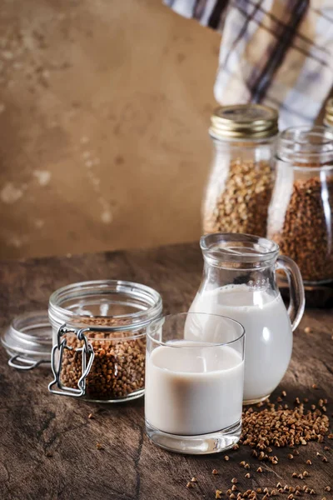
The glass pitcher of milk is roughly 10.3 centimeters across.
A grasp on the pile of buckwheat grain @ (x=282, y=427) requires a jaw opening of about 7.4 centimeters.
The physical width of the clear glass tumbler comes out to 7.8 centimeters.
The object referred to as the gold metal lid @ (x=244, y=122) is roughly 7.2 centimeters long.
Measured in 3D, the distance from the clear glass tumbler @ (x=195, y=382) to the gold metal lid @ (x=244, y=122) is 40.3 centimeters.
